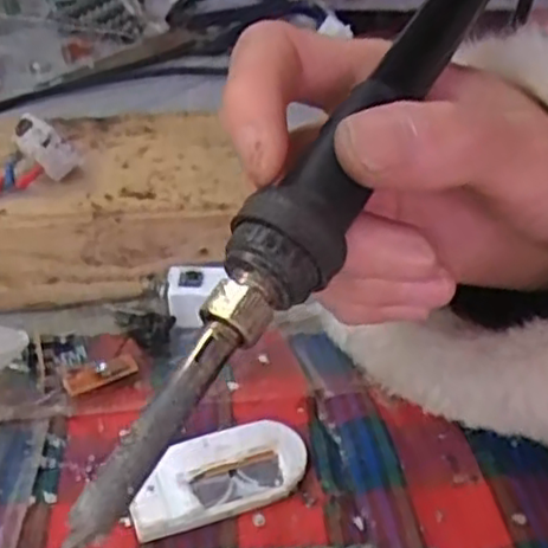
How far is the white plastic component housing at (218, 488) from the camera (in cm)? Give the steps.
Endpoints: (130, 505), (306, 449)
Actual size ~ 5.2 cm
Size in the image = sqrt((306 - 130)**2 + (505 - 449)**2) = 185 px
Focal length ~ 820 px
Depth = focal length * actual size / size in the image = 820 * 5.2 / 185 = 23.0 cm
